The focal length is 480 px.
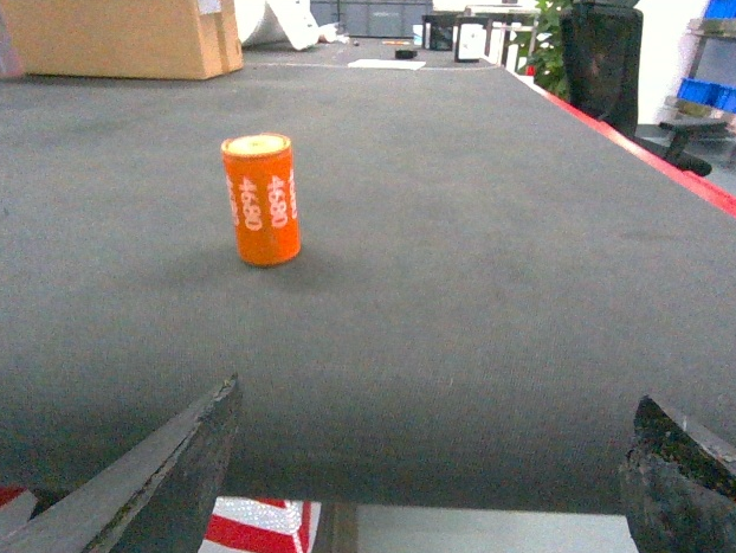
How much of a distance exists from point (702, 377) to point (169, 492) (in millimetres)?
274

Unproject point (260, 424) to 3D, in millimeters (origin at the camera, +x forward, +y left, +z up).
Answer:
(235, 53, -74)

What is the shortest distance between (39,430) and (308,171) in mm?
371

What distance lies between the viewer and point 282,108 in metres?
0.85

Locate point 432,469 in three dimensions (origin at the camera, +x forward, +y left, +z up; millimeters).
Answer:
(237, -33, -98)

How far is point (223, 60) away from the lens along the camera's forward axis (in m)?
1.20

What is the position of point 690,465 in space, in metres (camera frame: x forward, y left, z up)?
(0.077, -0.054, -0.032)

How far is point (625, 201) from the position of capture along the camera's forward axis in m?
0.46

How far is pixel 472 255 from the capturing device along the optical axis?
0.36 meters

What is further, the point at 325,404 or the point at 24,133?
the point at 24,133

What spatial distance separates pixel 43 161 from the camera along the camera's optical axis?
1.857ft

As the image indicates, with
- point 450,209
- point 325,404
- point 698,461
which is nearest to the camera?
point 698,461

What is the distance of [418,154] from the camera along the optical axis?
0.61m

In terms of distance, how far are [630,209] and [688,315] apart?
0.19 meters

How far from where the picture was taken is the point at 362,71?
1.31 meters

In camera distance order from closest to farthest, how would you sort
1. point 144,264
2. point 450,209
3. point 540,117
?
point 144,264 → point 450,209 → point 540,117

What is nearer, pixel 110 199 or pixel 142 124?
pixel 110 199

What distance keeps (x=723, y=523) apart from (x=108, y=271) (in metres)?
0.36

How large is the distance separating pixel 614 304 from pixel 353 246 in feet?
0.61

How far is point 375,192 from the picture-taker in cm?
48.0

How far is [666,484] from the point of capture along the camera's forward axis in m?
0.08

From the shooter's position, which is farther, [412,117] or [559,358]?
[412,117]

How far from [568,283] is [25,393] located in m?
0.33
